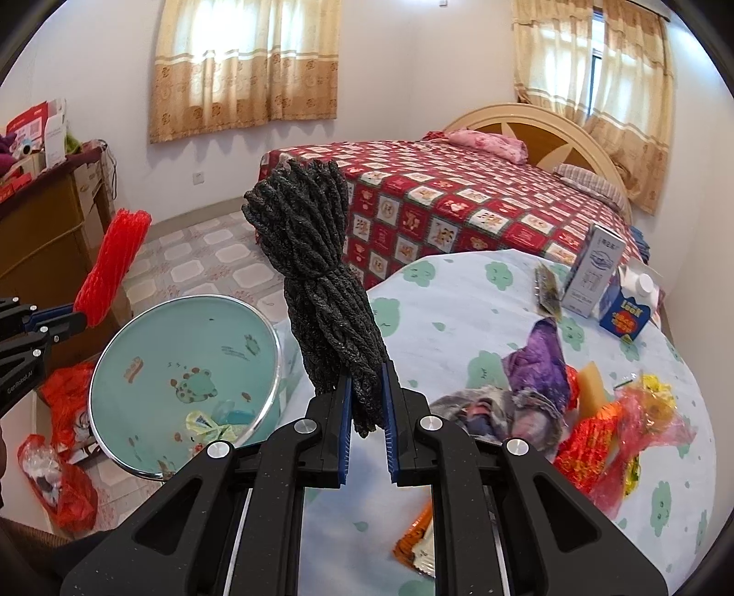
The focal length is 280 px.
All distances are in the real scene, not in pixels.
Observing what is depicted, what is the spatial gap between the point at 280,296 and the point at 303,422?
123.9 cm

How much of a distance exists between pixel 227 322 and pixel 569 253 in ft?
2.14

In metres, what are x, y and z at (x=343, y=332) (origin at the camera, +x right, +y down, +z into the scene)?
(-0.008, 0.012, 0.112)

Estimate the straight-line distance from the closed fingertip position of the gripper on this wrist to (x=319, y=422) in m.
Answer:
0.05

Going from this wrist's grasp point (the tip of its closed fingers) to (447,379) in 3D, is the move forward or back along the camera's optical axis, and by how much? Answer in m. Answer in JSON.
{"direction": "forward", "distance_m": 0.103}

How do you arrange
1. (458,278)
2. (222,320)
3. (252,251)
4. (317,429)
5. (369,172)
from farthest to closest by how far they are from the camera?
1. (252,251)
2. (369,172)
3. (458,278)
4. (222,320)
5. (317,429)

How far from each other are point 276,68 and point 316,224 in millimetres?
2251

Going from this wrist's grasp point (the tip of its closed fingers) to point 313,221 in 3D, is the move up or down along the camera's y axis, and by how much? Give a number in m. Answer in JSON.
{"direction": "up", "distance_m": 0.069}

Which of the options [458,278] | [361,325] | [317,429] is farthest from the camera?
[458,278]

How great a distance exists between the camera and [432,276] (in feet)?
1.14

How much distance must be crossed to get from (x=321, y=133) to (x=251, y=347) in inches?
95.74

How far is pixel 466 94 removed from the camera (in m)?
2.07

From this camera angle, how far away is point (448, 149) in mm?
1713

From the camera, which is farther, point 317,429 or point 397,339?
point 397,339

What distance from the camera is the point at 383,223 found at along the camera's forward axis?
2.725 ft

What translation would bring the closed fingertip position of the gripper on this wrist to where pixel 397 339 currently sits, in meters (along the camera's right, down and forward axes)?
(0.031, -0.001, 0.130)

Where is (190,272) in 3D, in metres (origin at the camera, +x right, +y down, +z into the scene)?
(-0.960, -0.158, 1.362)

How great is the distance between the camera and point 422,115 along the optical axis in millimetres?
2516

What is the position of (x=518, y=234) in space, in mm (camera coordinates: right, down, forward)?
(346, -147, 551)

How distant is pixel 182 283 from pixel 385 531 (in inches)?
59.78

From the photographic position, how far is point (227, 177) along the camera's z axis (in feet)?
6.12

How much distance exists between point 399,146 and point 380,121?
4.472ft

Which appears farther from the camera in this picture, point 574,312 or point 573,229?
point 573,229

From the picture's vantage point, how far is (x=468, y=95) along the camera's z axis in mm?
2065

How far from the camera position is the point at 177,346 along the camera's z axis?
31.8 cm

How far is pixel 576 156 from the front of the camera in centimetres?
159.4

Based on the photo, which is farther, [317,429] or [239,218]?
[239,218]
